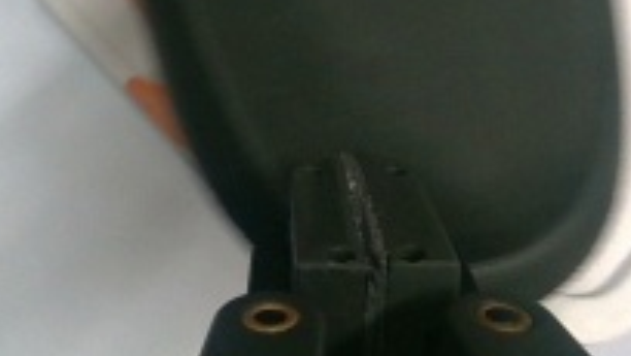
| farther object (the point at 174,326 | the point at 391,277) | The point at 174,326 |
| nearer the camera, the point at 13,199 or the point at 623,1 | The point at 13,199 |
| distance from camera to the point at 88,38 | 31 cm |
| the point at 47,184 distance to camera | 30 cm |
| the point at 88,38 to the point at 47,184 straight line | 7 cm |
